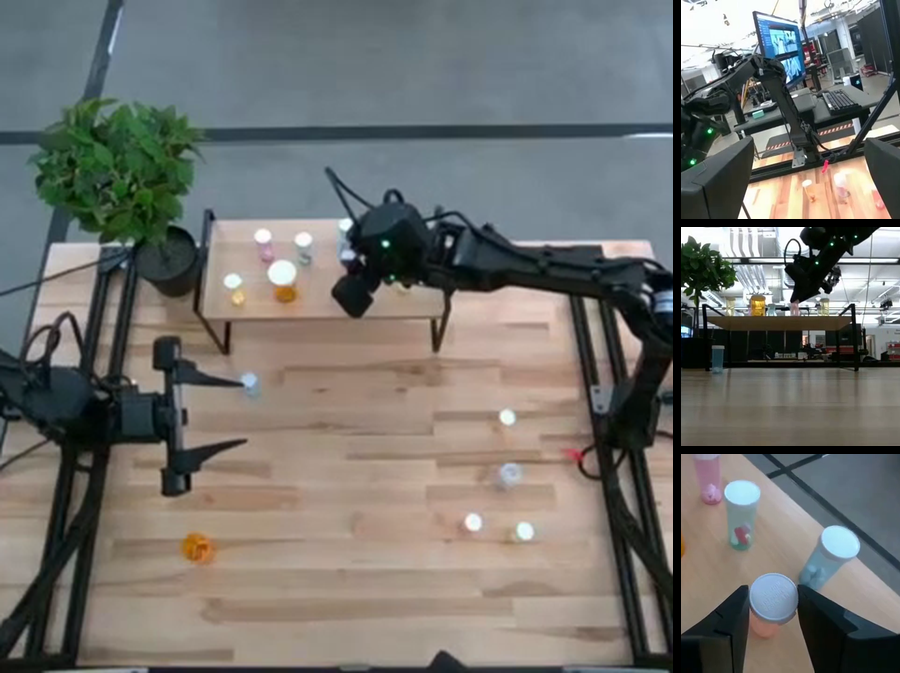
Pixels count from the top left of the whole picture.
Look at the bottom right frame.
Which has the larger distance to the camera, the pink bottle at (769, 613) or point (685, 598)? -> point (685, 598)
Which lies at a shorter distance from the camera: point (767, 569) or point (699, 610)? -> point (699, 610)
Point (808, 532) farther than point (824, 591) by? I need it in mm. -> 32
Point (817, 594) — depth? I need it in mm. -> 95
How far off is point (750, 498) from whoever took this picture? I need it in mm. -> 136
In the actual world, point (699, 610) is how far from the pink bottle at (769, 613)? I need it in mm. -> 81
